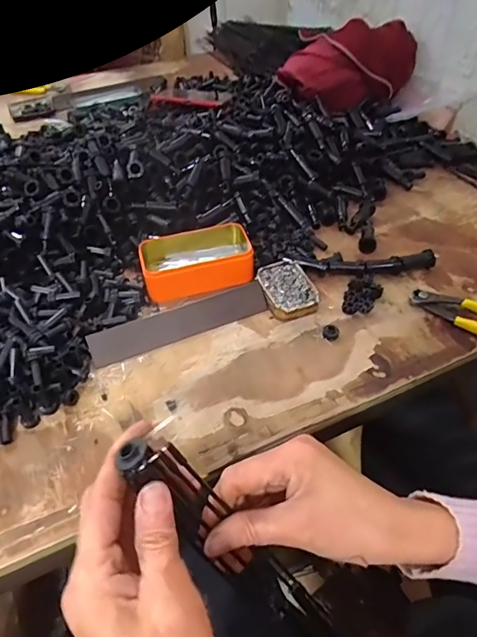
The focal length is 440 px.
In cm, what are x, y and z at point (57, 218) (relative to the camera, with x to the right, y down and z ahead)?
(-24.5, -13.5, 59.7)

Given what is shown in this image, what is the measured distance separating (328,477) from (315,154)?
53.8 cm

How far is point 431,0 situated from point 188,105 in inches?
17.95

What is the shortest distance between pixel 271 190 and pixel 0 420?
1.533 ft

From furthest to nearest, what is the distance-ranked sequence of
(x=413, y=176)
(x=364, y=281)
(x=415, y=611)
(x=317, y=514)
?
(x=413, y=176) → (x=364, y=281) → (x=415, y=611) → (x=317, y=514)

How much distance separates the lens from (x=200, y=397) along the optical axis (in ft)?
1.580

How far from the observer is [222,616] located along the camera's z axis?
0.395 meters

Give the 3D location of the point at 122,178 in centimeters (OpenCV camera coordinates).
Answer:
(-17.1, -20.6, 65.4)

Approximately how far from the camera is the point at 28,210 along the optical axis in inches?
23.08

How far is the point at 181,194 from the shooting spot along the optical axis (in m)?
0.665

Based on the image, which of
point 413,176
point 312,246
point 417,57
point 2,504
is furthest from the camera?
point 417,57

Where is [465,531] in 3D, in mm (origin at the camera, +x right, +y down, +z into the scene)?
(139, 131, 272)

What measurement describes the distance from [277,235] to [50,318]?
31.4 cm

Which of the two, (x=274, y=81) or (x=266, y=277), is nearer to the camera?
(x=266, y=277)

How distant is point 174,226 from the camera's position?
2.074 ft

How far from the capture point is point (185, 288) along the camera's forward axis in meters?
0.578

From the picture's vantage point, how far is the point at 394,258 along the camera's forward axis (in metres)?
0.576

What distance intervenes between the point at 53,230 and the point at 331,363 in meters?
0.403

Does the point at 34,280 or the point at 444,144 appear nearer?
the point at 34,280

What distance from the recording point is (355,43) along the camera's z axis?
82.0cm

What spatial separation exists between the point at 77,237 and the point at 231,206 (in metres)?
0.218

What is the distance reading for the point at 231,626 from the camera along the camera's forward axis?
391 mm

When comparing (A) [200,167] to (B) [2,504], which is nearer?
(B) [2,504]
